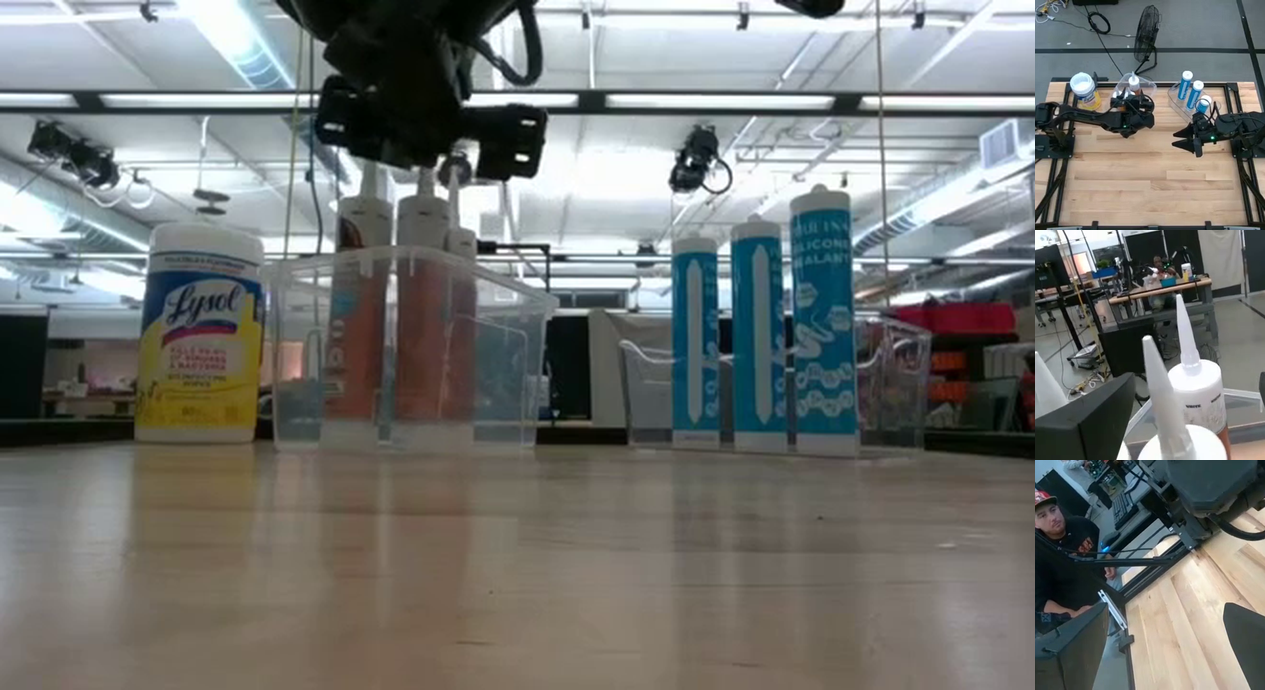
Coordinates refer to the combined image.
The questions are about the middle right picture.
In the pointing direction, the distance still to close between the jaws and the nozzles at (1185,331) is 6.6cm.
